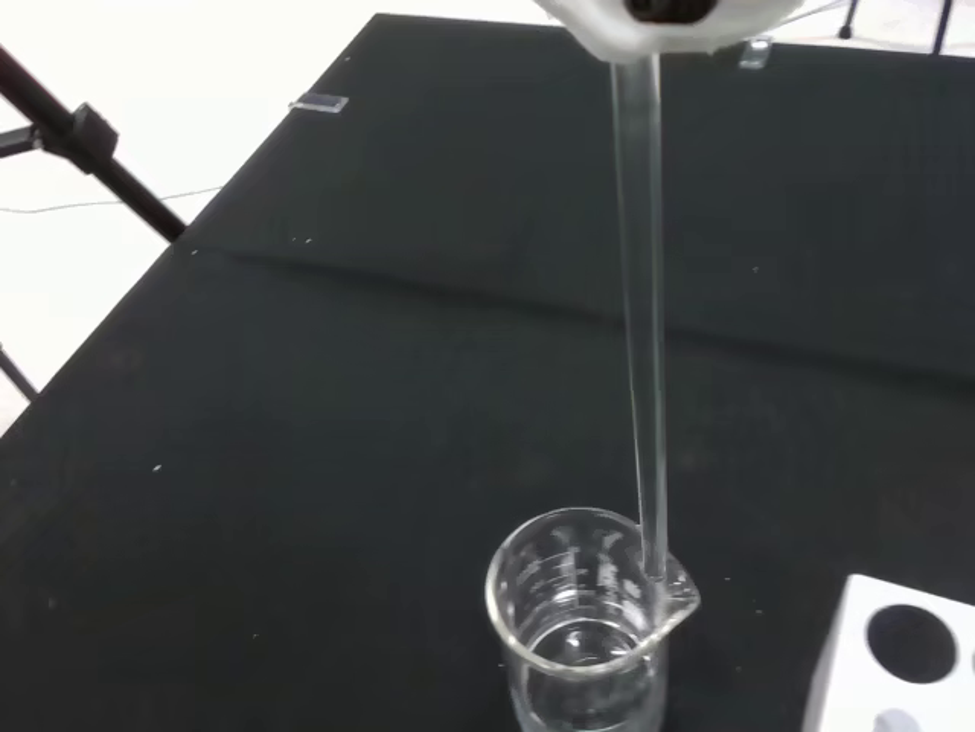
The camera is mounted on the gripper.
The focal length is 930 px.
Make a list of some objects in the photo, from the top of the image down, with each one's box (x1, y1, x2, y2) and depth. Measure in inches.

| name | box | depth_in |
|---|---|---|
| black tripod | [0, 46, 186, 400] | 25.9 |
| clear glass beaker | [486, 508, 699, 732] | 16.0 |
| white rack with holes | [803, 575, 975, 732] | 12.8 |

